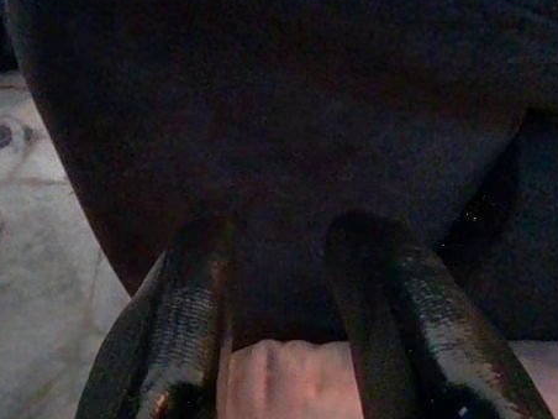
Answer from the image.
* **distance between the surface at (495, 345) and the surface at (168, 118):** 18.4 cm.
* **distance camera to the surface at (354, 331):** 8.4 cm.
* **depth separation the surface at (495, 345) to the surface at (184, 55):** 12.8 cm.
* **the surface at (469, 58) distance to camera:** 13.9 cm.
